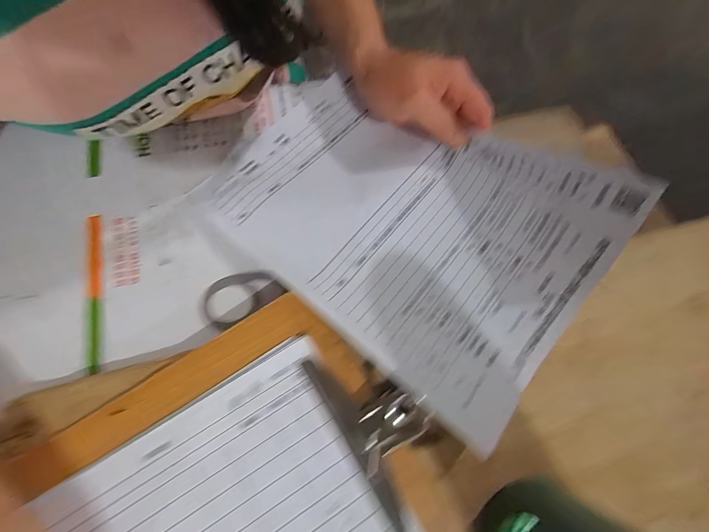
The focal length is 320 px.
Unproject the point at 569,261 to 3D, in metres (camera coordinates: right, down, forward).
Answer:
(0.146, -0.003, 0.217)

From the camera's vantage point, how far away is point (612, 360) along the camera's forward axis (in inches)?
9.13

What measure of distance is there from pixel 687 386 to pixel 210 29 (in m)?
0.39

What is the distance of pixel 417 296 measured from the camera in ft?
0.79

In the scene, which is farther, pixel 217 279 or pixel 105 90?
pixel 217 279

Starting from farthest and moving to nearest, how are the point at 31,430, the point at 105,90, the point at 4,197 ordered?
the point at 4,197
the point at 31,430
the point at 105,90

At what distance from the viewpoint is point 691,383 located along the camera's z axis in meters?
0.22

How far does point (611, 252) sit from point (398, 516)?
21.0cm

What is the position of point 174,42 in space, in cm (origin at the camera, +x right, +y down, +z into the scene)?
(-10.3, -12.8, 18.2)

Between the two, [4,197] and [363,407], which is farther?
[4,197]

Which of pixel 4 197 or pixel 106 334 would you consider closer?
pixel 106 334

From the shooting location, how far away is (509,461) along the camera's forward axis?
0.21m

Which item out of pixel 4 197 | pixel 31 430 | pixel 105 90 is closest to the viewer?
pixel 105 90

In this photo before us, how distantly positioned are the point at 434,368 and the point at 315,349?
81 millimetres

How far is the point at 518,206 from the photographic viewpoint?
9.78 inches

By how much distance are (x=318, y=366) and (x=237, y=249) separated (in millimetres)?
114

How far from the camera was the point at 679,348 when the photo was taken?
231mm

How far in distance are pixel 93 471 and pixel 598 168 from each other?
36.2 centimetres

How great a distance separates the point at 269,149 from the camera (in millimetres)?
292

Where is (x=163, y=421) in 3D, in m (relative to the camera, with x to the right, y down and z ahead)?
(-0.125, 0.102, 0.209)

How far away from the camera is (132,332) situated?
0.24 metres

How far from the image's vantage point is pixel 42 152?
0.27 m

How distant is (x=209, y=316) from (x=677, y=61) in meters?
0.30
